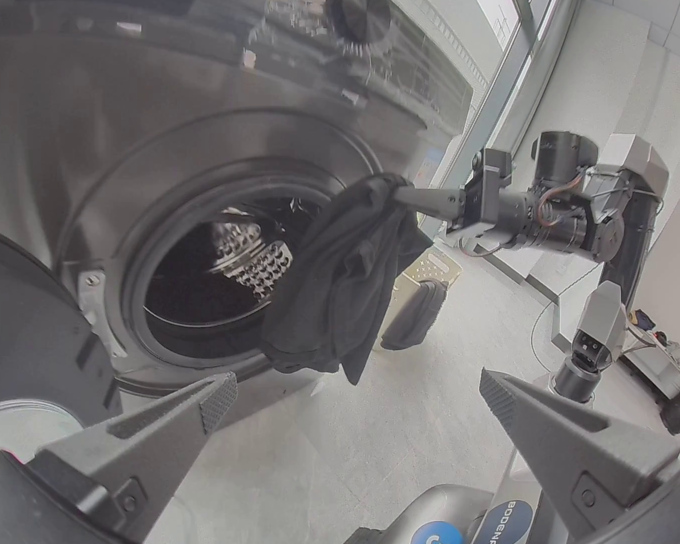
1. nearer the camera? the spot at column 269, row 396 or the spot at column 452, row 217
It's the spot at column 452, row 217.
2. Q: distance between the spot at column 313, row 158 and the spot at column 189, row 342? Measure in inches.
Roughly 13.1 inches.
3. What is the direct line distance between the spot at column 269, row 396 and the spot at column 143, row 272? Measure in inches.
Looks like 20.8 inches.
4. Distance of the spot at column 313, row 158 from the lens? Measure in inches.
Close to 9.9 inches.
